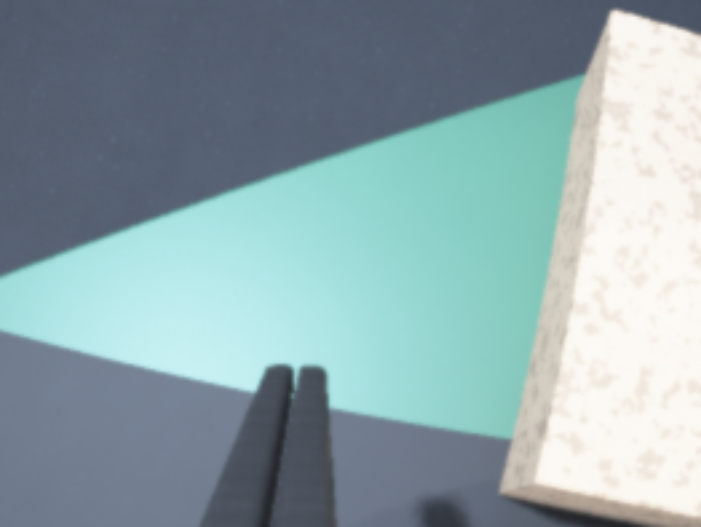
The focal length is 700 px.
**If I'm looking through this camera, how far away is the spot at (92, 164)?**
Approx. 107.7 cm.

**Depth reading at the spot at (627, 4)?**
Approx. 117.0 cm.

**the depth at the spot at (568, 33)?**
Approx. 114.4 cm.

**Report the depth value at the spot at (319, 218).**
Approx. 20.0 cm.

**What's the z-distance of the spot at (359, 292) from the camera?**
Approx. 19.1 cm.

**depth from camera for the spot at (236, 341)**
Approx. 18.7 cm.

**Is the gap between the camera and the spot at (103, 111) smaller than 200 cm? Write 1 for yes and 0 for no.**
1

